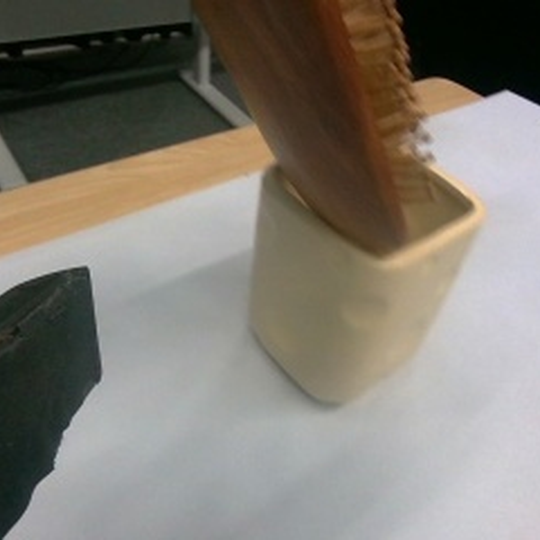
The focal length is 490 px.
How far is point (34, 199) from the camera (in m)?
0.375
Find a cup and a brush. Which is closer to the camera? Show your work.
Cup: pixel (354, 298), depth ≈ 20.0 cm
Brush: pixel (327, 102), depth ≈ 13.4 cm
Compare the depths: 13.4 < 20.0
Closer to the camera: brush
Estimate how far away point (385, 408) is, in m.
0.269
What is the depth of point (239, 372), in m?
0.273
